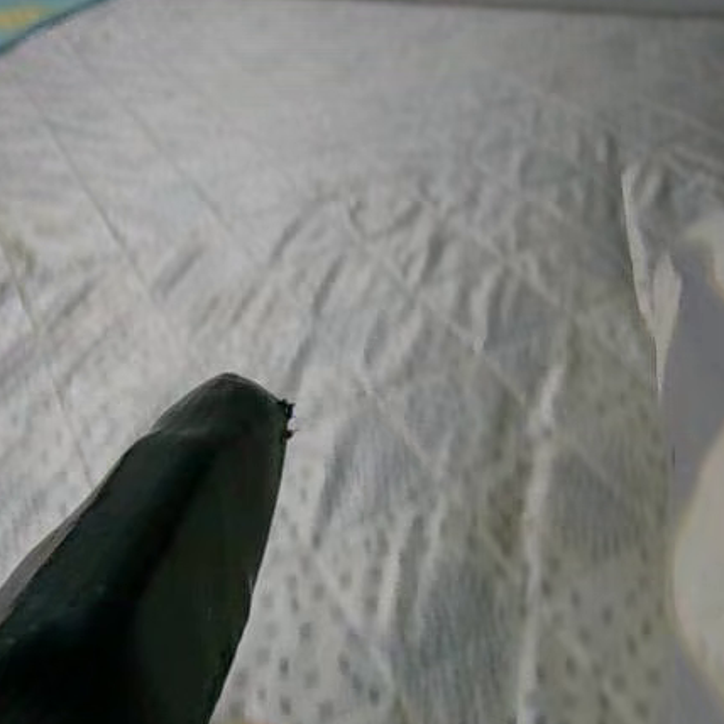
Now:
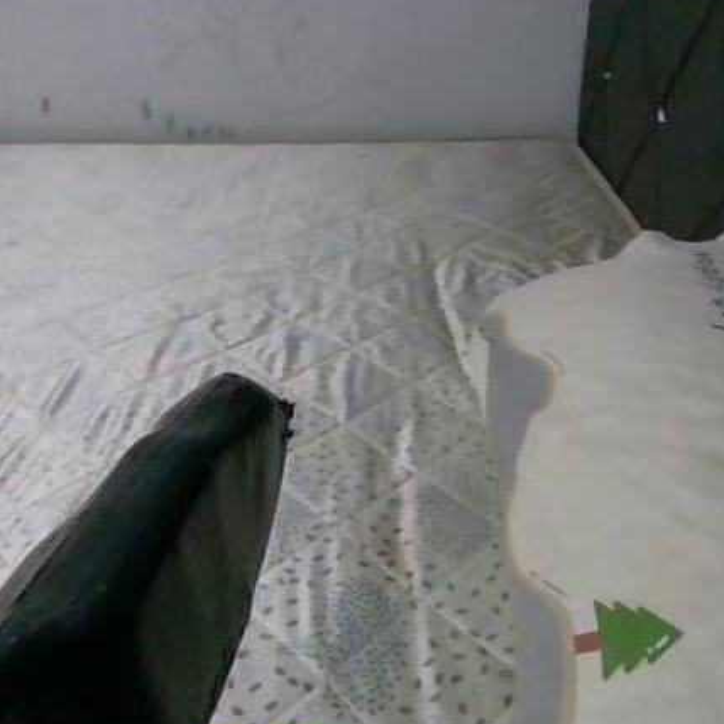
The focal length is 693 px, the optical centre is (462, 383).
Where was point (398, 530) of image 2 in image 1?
[522, 505]
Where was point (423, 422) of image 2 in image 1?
[577, 367]
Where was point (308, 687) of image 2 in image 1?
[374, 694]
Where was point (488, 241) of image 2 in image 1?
[694, 144]
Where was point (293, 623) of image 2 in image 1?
[372, 603]
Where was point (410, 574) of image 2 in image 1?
[527, 568]
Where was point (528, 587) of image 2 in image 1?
[688, 658]
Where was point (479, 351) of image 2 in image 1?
[667, 287]
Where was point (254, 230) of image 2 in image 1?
[418, 105]
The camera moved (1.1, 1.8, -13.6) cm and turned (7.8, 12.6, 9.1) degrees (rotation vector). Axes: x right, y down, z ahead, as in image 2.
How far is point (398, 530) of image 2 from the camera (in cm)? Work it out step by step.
Same point in image 1: (522, 505)
Lens distortion: small
Without the rotation = (522, 505) rotated by (-7.8, -12.6, -9.1) degrees = (396, 606)
Shift in y = 606 − 530 = 76 px
Pixels from centre = 606 − 383 = 223 px
Depth = (focal length × move down − pixels from centre × move ahead) / shift = (693 × 1.8 − 223 × (-13.6)) / 76 = (1247.4 − (-3032.8)) / 76 = 4280.2 / 76 = 56.3 cm
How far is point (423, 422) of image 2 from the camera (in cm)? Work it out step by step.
Same point in image 1: (577, 367)
Lens distortion: small
Without the rotation = (577, 367) rotated by (-7.8, -12.6, -9.1) degrees = (428, 455)
Shift in y = 455 − 422 = 33 px
Pixels from centre = 455 − 383 = 72 px
Depth = (focal length × move down − pixels from centre × move ahead) / shift = (693 × 1.8 − 72 × (-13.6)) / 33 = (1247.4 − (-979.2)) / 33 = 2226.6 / 33 = 67.5 cm
